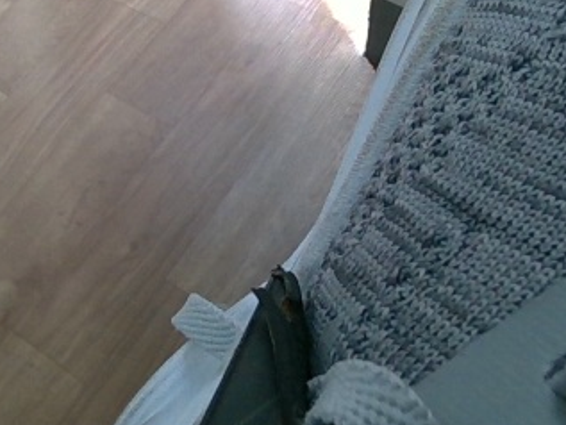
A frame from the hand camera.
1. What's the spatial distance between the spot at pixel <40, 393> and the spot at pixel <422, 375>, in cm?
It comes to 71.5 cm.
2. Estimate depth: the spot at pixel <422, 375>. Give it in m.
Somewhere near 0.075 m.
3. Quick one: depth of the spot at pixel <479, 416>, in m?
Somewhere near 0.070 m.
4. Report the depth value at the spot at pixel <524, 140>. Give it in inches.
It's about 3.2 in away.
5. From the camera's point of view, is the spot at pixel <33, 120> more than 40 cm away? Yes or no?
Yes
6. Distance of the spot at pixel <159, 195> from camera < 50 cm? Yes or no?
No
